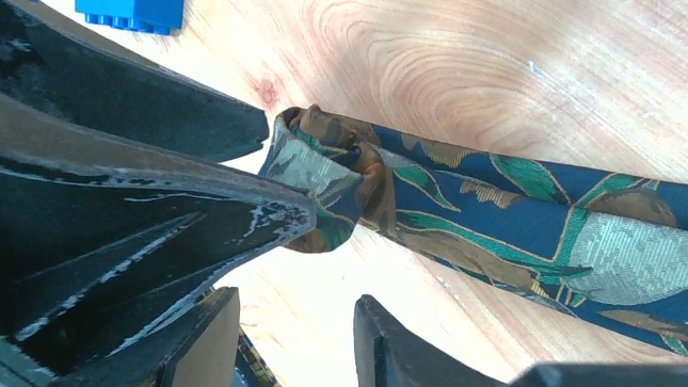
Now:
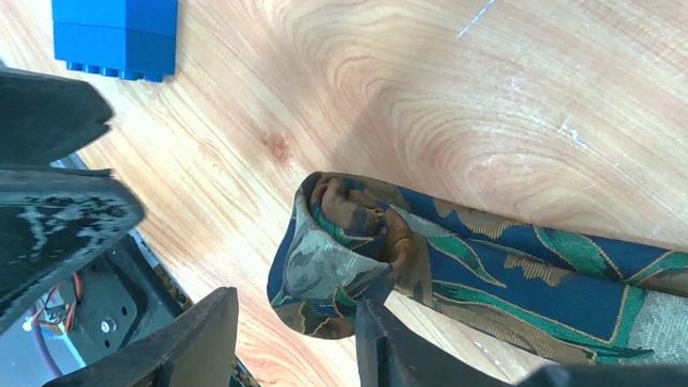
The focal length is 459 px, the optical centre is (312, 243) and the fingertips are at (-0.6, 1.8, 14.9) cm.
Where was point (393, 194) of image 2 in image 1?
[366, 131]
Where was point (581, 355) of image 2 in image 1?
[527, 276]
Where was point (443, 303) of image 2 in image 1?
[405, 232]
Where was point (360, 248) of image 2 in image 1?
[334, 158]
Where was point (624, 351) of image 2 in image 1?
[565, 269]
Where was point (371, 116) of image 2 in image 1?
[351, 58]
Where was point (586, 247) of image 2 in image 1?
[537, 173]
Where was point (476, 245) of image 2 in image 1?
[436, 173]
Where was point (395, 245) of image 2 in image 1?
[367, 165]
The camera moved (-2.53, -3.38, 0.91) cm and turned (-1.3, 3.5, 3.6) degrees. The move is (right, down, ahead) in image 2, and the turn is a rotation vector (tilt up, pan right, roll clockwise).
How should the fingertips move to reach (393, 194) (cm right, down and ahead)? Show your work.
In image 1: (366, 131)
Lens distortion: small
Corrected for the turn = (366, 131) rotated by (1.3, -3.5, -3.6) degrees = (331, 118)
Disparity in y = 118 - 194 = -76 px
Pixels from centre = 118 - 243 = -125 px
Depth = (focal length · move down - pixels from centre · move ahead) / disparity = (459 · (-3.38) - (-125) · 0.91) / (-76) = (-1551.42 - (-113.75)) / (-76) = -1437.67 / (-76) = 18.9 cm
Right of the camera = (x - centre x) · depth / focal length = (393 - 312) · 18.9 / 459 = 3.3 cm
Down from the camera = (y - centre y) · depth / focal length = (194 - 243) · 18.9 / 459 = -2.0 cm
From the fingertips = (right, down, depth) - fingertips = (3.3, -2.0, 18.9) - (-0.6, 1.8, 14.9) = (3.9, -3.8, 4.0) cm
Between the fingers? no
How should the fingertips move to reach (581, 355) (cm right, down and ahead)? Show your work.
In image 1: (527, 276)
Lens distortion: small
Corrected for the turn = (527, 276) rotated by (1.3, -3.5, -3.6) degrees = (495, 253)
Disparity in y = 253 - 355 = -102 px
Pixels from centre = 253 - 243 = 10 px
Depth = (focal length · move down - pixels from centre · move ahead) / disparity = (459 · (-3.38) - 10 · 0.91) / (-102) = (-1551.42 - 9.1) / (-102) = -1560.52 / (-102) = 15.3 cm
Right of the camera = (x - centre x) · depth / focal length = (581 - 312) · 15.3 / 459 = 9.0 cm
Down from the camera = (y - centre y) · depth / focal length = (355 - 243) · 15.3 / 459 = 3.7 cm
From the fingertips = (right, down, depth) - fingertips = (9.0, 3.7, 15.3) - (-0.6, 1.8, 14.9) = (9.6, 1.9, 0.4) cm
Between the fingers? no
